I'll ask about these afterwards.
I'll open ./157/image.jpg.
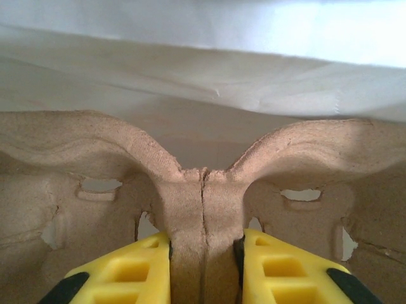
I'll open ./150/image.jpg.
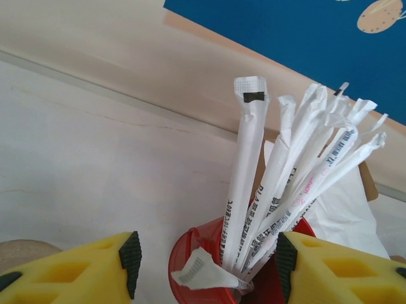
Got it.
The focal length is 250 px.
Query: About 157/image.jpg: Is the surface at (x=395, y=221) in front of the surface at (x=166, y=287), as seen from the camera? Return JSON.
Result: {"value": false}
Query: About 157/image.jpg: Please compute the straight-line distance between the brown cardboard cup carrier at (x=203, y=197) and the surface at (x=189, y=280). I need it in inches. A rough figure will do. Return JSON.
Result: {"value_in": 1}
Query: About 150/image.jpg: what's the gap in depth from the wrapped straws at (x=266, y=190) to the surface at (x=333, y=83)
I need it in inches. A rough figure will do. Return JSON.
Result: {"value_in": 6}
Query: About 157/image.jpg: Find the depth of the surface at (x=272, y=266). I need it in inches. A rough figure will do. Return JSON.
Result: {"value_in": 3}
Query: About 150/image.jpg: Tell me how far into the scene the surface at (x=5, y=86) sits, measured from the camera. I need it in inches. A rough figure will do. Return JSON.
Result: {"value_in": 11}
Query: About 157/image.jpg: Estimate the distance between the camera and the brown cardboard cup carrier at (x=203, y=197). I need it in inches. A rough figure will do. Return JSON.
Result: {"value_in": 3}
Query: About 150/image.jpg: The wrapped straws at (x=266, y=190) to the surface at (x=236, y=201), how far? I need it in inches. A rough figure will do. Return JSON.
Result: {"value_in": 1}
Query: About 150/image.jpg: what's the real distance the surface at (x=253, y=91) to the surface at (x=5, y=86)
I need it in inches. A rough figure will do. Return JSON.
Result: {"value_in": 12}
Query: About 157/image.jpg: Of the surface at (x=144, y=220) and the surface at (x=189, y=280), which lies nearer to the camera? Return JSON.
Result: {"value": "surface at (x=189, y=280)"}
